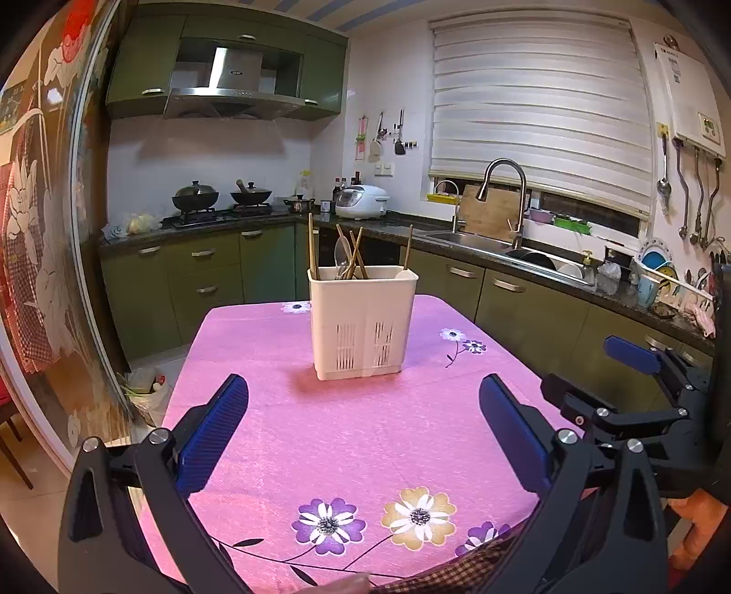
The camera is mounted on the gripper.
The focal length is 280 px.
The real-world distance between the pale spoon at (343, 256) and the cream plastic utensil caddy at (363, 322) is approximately 9.4 cm.
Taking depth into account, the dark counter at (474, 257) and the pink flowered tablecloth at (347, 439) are 85.5 cm apart.
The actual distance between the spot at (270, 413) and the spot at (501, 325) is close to 87.9 cm.
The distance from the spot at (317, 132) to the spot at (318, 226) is 115.3 cm.
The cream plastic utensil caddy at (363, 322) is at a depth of 37.9 cm.
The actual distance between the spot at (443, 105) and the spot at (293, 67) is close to 118.1 cm.
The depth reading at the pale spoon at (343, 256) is 38.2 cm.
